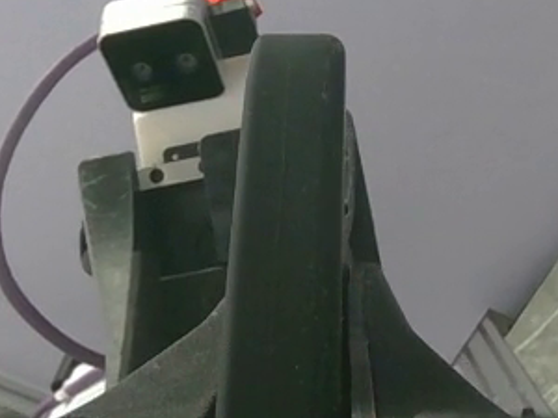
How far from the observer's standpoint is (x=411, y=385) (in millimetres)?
86

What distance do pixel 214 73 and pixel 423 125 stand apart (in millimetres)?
503

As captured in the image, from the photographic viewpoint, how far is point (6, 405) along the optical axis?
83.2 centimetres

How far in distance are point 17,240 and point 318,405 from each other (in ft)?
2.534

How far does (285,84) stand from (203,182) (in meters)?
0.224

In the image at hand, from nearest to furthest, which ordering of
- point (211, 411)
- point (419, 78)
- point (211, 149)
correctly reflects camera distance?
point (211, 411), point (211, 149), point (419, 78)

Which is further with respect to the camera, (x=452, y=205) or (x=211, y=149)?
(x=452, y=205)

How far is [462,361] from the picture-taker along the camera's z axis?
2.895 feet

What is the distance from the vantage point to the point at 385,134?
794mm

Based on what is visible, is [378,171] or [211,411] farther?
[378,171]

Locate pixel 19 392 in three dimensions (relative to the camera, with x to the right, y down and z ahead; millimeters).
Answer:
(-258, 184, 843)

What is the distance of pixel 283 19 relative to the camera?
752mm

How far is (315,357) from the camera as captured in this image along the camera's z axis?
0.275 feet

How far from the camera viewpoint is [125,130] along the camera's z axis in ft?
2.554

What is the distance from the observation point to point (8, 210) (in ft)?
2.624

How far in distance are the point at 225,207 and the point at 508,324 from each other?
0.614 meters

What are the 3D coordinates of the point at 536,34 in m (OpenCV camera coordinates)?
(0.254, -0.172, 0.770)

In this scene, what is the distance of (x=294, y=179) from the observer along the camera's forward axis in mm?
94

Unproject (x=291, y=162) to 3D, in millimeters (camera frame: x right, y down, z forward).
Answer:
(2, -6, 95)

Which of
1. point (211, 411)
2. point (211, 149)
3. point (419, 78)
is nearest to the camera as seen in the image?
point (211, 411)

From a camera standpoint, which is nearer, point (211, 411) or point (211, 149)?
point (211, 411)

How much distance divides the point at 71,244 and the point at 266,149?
0.745m

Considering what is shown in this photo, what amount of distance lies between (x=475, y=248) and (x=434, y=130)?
13.8 centimetres
